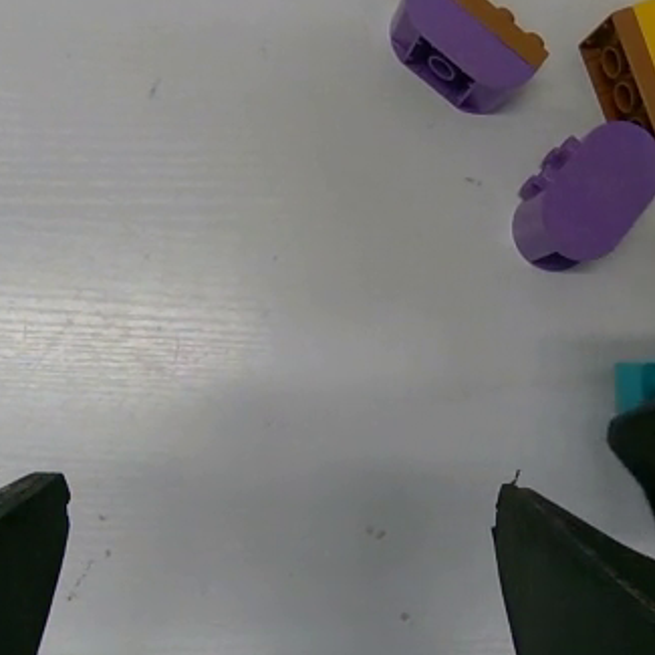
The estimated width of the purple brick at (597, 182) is 0.044 m.
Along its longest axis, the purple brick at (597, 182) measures 0.069 m.
